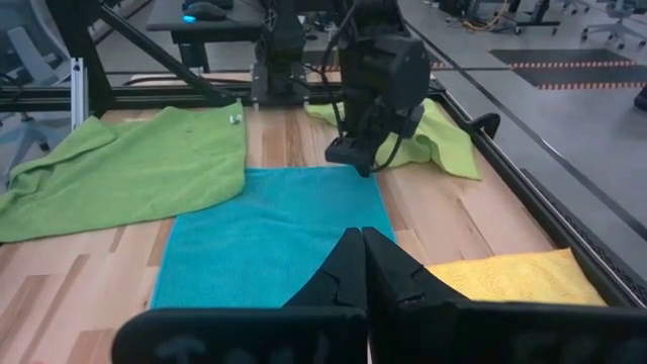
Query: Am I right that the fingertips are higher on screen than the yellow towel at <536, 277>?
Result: Yes
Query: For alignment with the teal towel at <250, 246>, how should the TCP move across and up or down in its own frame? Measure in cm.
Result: Left 10.7cm; down 16.7cm
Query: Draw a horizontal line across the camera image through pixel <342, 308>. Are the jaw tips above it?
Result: Yes
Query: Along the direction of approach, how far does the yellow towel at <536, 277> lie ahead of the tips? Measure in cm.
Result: 24.2cm
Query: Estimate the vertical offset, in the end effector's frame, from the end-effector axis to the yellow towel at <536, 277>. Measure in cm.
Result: Down 19.4cm
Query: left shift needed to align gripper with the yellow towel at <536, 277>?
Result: No
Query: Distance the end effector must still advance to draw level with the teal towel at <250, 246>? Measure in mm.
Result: 271mm
